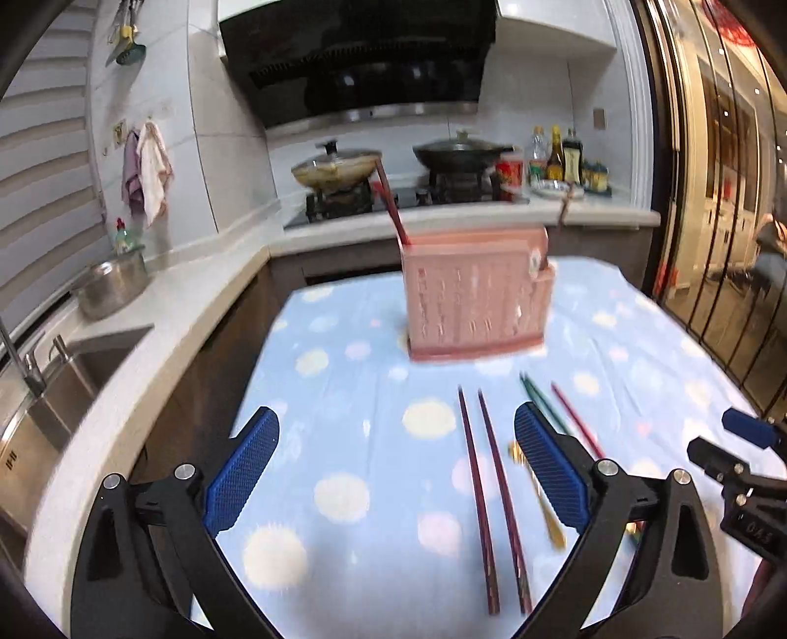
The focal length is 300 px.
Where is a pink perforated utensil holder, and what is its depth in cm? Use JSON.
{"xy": [479, 289], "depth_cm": 31.9}
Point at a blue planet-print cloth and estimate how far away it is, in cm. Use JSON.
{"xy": [353, 537], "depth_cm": 19.7}
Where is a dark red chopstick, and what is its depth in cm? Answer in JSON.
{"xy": [485, 542], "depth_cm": 18.2}
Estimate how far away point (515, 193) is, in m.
0.923
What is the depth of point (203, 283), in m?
0.562
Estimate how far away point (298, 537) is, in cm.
19.7
